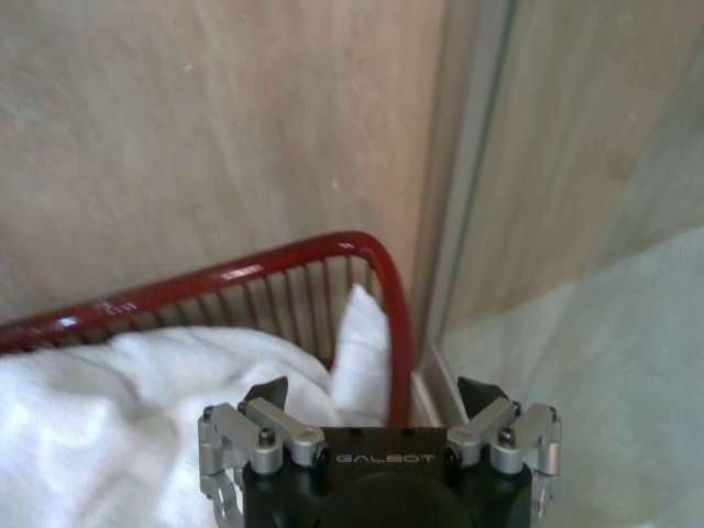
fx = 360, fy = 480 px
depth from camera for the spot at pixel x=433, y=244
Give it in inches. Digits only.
14.5
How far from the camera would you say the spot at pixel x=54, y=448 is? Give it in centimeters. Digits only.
23.2
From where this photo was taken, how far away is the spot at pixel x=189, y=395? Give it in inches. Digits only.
10.7
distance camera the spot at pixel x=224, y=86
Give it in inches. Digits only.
9.4
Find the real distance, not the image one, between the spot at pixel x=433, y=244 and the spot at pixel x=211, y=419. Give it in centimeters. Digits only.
26.8
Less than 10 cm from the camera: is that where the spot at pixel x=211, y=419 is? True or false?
False
